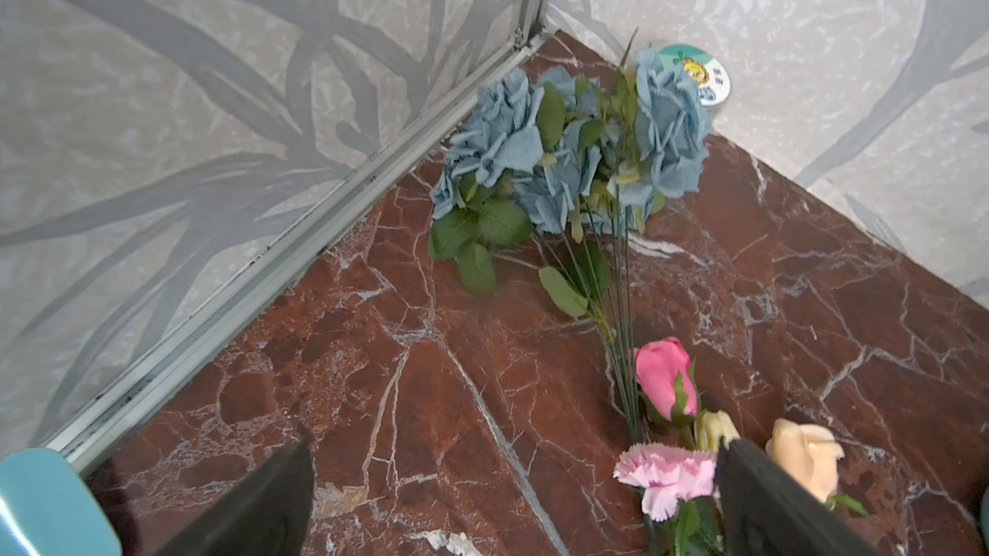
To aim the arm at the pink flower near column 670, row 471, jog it 9.3 centimeters to the right and 14.3 centimeters down.
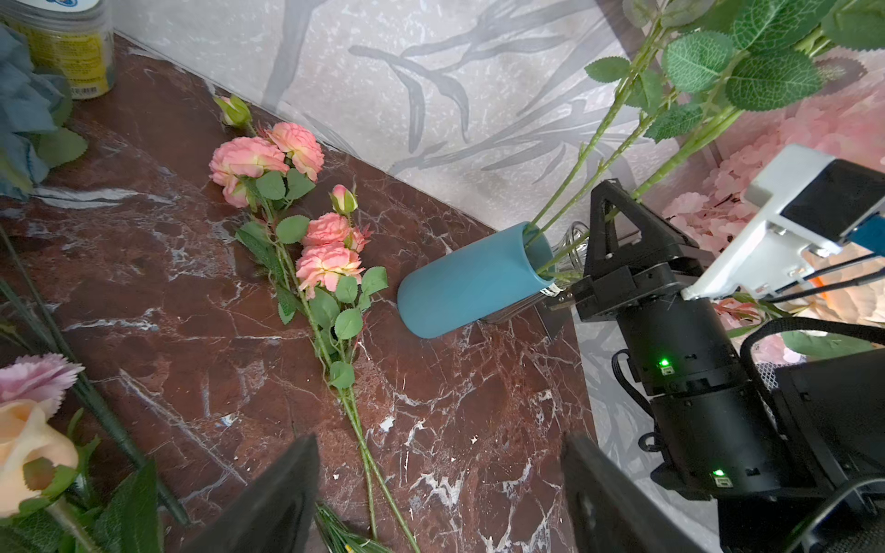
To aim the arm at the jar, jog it 28.8 centimeters to the left and 14.4 centimeters up.
